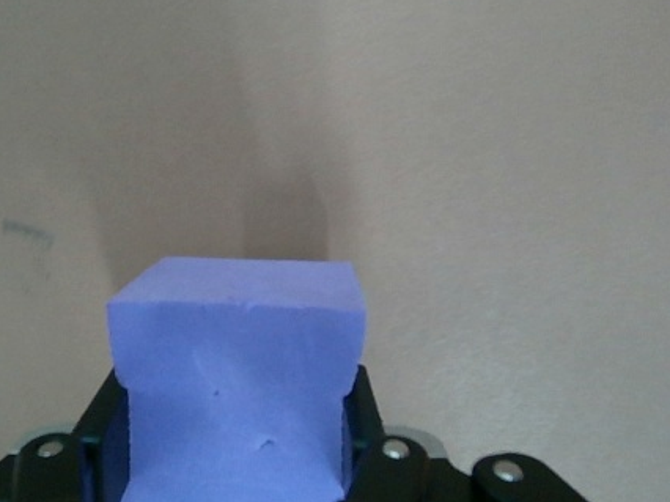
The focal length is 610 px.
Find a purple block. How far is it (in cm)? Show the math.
Position in the image: (235, 353)
Edge pixels: (131, 408), (342, 408)
Apparent span = 342 - 131 = 211 px
Actual span ≈ 4.7 cm
Depth = focal length · actual span / apparent span = 610 · 4.7 / 211 = 13.6 cm
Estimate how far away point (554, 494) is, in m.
0.102
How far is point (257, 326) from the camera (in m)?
0.134
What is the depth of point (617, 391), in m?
0.209
